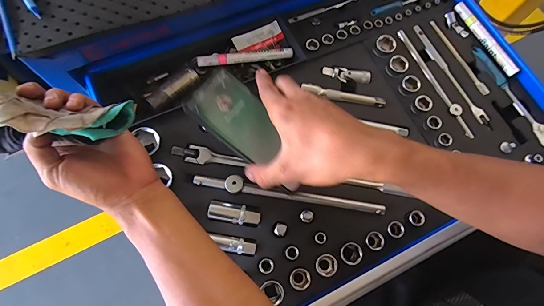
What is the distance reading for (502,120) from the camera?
45.7 centimetres

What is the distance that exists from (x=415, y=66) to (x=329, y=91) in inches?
5.66

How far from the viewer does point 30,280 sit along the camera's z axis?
1143 millimetres

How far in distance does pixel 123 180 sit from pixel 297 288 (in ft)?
0.732

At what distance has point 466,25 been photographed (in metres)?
0.501

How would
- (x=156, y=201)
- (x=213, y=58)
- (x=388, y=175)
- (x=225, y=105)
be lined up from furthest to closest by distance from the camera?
(x=213, y=58) → (x=225, y=105) → (x=156, y=201) → (x=388, y=175)

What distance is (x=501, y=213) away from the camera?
287 millimetres

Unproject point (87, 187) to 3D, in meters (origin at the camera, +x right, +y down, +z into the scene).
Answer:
(-0.174, 0.033, 0.297)

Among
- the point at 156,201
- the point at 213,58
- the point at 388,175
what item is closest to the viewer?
the point at 388,175

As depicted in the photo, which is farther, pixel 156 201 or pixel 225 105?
pixel 225 105

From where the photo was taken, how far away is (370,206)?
1.306 feet

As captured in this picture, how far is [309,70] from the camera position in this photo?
458mm

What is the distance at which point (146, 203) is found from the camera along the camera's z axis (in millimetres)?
317

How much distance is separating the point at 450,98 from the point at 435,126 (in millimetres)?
61

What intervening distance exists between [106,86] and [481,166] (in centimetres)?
44.9

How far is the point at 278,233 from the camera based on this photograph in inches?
14.83

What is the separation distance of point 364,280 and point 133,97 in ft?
1.273

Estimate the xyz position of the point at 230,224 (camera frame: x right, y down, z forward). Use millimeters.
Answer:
(-51, 88, 386)

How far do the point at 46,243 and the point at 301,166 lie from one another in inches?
51.77

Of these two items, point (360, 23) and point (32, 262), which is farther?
point (32, 262)

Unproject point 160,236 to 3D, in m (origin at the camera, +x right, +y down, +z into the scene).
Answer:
(-0.108, 0.081, 0.304)

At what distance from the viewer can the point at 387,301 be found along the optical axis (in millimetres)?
416

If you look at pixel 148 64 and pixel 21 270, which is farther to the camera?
pixel 21 270
